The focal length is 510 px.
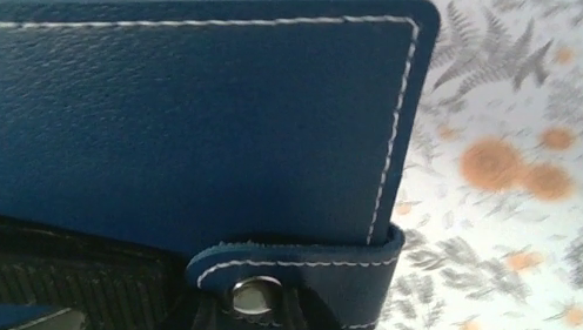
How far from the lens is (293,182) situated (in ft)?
0.27

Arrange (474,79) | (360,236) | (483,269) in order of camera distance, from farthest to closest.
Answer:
(474,79) → (483,269) → (360,236)

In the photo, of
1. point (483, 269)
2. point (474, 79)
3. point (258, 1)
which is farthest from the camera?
point (474, 79)

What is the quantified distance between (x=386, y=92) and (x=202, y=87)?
1.08 inches

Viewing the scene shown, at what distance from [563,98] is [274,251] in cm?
41.8

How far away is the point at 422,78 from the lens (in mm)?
77

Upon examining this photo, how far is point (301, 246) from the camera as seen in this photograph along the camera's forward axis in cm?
9.0

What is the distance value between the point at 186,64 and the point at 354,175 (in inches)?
1.32

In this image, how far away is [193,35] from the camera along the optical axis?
0.07m

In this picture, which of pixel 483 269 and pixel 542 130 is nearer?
pixel 483 269

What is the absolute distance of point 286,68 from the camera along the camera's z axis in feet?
0.24

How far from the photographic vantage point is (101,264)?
79 mm

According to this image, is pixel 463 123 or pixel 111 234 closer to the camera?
pixel 111 234

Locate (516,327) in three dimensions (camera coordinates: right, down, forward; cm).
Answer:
(15.5, 11.2, 37.1)

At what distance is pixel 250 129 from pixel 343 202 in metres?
0.02

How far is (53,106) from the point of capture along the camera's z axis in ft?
0.22

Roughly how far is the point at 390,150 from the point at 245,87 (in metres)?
0.03

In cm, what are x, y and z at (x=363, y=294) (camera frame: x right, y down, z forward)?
(1.3, 2.4, 9.8)

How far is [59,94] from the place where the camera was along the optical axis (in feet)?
0.22

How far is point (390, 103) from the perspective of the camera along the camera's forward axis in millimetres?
78

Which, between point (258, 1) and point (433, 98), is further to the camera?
point (433, 98)

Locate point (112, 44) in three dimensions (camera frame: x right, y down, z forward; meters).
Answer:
(-0.024, -0.016, 0.065)
